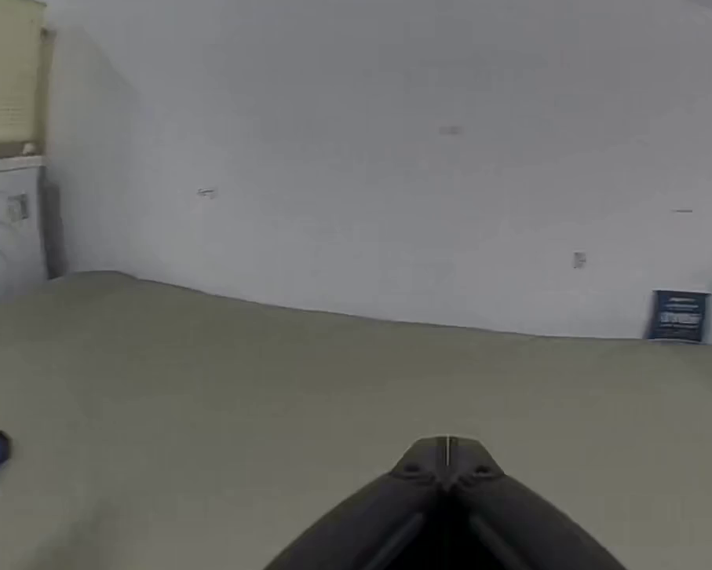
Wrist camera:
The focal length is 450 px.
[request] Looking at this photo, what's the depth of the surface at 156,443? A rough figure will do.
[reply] 57cm
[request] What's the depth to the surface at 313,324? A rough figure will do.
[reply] 102cm
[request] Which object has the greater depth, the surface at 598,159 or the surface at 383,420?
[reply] the surface at 598,159
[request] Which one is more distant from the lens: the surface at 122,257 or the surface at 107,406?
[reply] the surface at 122,257
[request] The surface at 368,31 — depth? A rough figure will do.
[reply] 96cm
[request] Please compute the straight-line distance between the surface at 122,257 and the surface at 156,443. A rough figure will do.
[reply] 90cm
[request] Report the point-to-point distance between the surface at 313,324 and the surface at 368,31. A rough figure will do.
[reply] 70cm
